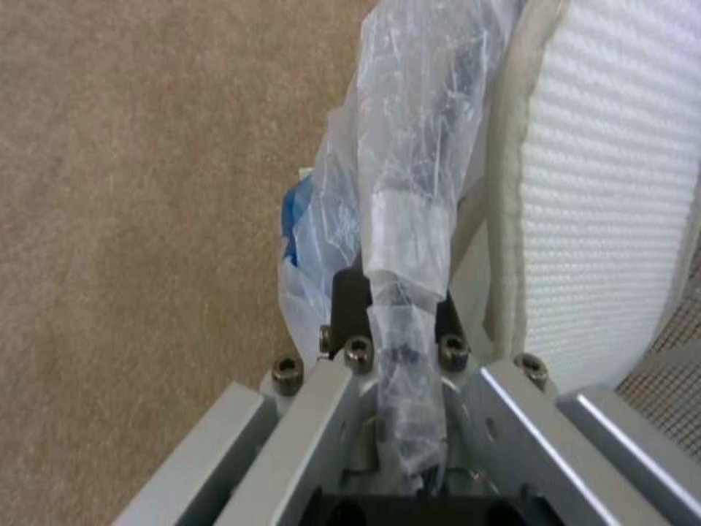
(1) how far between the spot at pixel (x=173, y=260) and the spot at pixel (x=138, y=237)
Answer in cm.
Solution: 3.9
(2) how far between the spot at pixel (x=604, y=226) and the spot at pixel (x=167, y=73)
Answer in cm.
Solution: 43.5
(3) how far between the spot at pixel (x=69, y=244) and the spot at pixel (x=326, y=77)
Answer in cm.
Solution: 30.9
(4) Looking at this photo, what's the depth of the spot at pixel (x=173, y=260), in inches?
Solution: 14.0
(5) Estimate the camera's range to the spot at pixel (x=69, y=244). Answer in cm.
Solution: 33.9
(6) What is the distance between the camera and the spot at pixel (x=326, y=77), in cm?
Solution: 44.6
